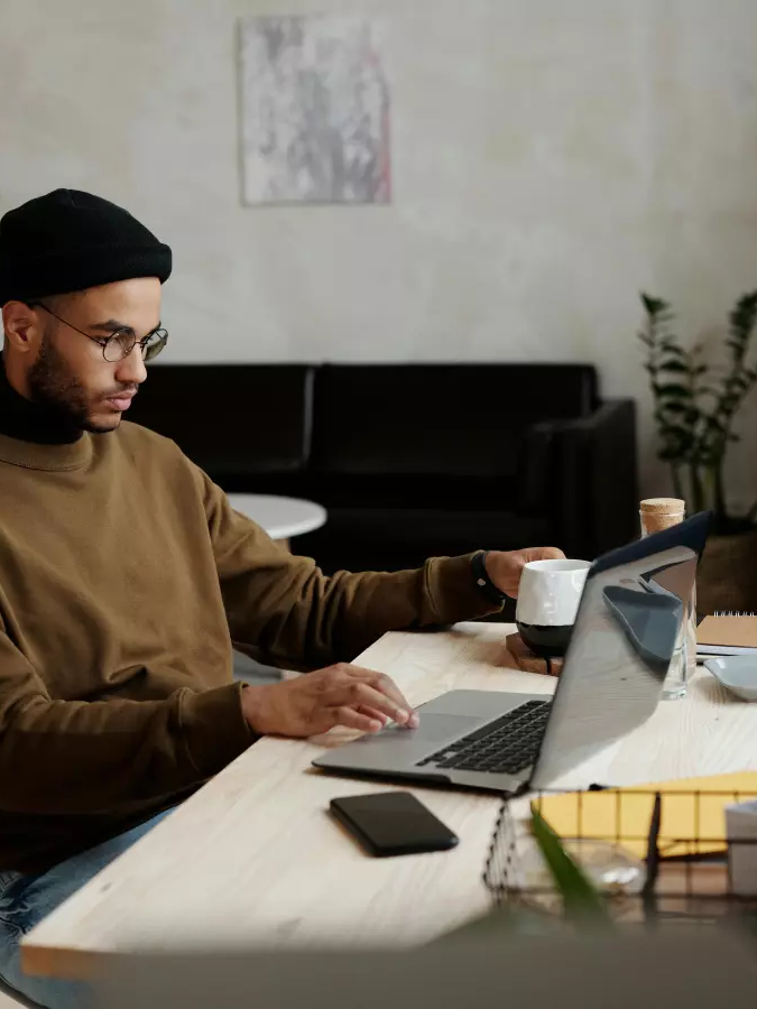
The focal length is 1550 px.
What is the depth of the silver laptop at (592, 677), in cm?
130.5
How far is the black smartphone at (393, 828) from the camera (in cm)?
117.7
